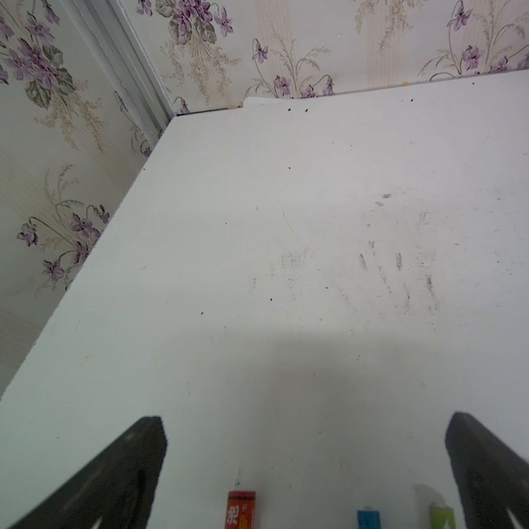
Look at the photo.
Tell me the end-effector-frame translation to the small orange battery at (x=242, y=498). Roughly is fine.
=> The hand-frame displacement from the fingertips to the small orange battery at (x=242, y=498) is 3 centimetres left, 7 centimetres down and 2 centimetres forward.
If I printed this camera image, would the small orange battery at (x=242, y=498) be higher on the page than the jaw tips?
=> No.
